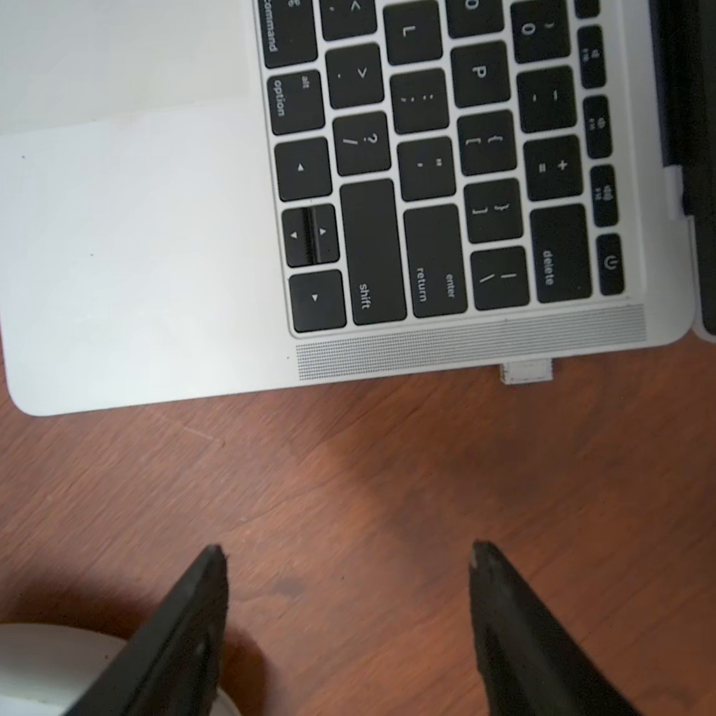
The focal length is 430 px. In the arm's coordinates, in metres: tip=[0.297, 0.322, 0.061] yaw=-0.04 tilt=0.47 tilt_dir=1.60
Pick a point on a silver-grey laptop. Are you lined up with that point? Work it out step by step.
Silver-grey laptop: at (132, 229)
Where the gripper would land: (363, 491)
Error right in the picture ≈ -0.075 m
Error up in the picture ≈ 0.080 m
Picture right, in the arm's axes = (cos(yaw), sin(yaw)) = (cos(-0.04), sin(-0.04)) = (0.999, -0.040)
Picture up, in the arm's axes = (-sin(yaw), cos(yaw)) = (0.040, 0.999)
Move = error right × picture right + error up × picture up = -0.075 × (0.999, -0.040) + 0.080 × (0.040, 0.999) = (-0.072, 0.083) m
New position = tip + move = (0.297, 0.322) + (-0.072, 0.083) = (0.225, 0.405) m
Distance to move = √((-0.072)² + 0.083²) = 0.110 m
Lined up (within 0.02 m)? 0.110 ≥ 0.02, so no
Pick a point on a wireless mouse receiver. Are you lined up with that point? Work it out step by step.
Wireless mouse receiver: at (527, 372)
Where the gripper would land: (363, 491)
Error right in the picture ≈ 0.054 m
Error up in the picture ≈ 0.038 m
Picture right, in the arm's axes = (cos(yaw), sin(yaw)) = (cos(-0.04), sin(-0.04)) = (0.999, -0.040)
Picture up, in the arm's axes = (-sin(yaw), cos(yaw)) = (0.040, 0.999)
Move = error right × picture right + error up × picture up = 0.054 × (0.999, -0.040) + 0.038 × (0.040, 0.999) = (0.055, 0.036) m
New position = tip + move = (0.297, 0.322) + (0.055, 0.036) = (0.352, 0.358) m
Distance to move = √(0.055² + 0.036²) = 0.066 m
Lined up (within 0.02 m)? 0.066 ≥ 0.02, so no
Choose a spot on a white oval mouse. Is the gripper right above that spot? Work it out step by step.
White oval mouse: at (14, 667)
Where the gripper would land: (363, 491)
Error right in the picture ≈ -0.099 m
Error up in the picture ≈ -0.042 m
Picture right, in the arm's axes = (cos(yaw), sin(yaw)) = (cos(-0.04), sin(-0.04)) = (0.999, -0.040)
Picture up, in the arm's axes = (-sin(yaw), cos(yaw)) = (0.040, 0.999)
Move = error right × picture right + error up × picture up = -0.099 × (0.999, -0.040) + (-0.042) × (0.040, 0.999) = (-0.101, -0.038) m
New position = tip + move = (0.297, 0.322) + (-0.101, -0.038) = (0.196, 0.284) m
Distance to move = √((-0.101)² + (-0.038)²) = 0.108 m
Lined up (within 0.02 m)? 0.108 ≥ 0.02, so no
